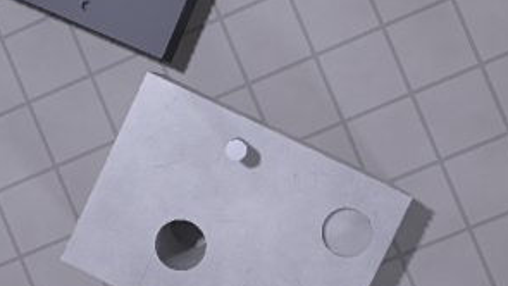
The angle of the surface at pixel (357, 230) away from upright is 90 deg.
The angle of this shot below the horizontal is 86 deg.
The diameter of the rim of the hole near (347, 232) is 0.9 in.
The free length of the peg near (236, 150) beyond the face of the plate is 0.9 in.
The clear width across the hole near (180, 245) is 1.0 in.
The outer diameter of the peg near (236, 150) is 0.4 in.
